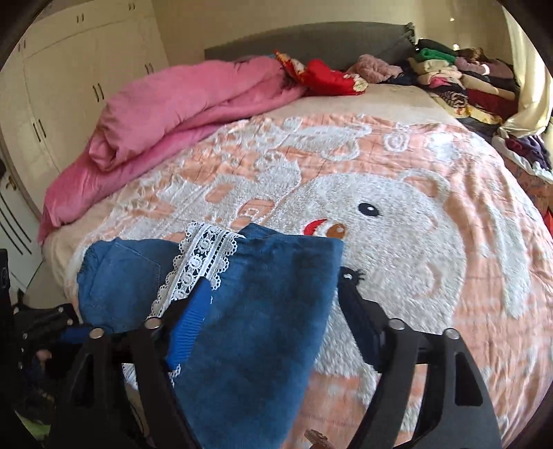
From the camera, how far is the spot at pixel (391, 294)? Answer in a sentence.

That's 17.0 centimeters.

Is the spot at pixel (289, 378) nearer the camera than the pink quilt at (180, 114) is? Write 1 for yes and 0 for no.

1

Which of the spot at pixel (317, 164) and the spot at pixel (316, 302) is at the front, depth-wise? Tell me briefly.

Going with the spot at pixel (316, 302).

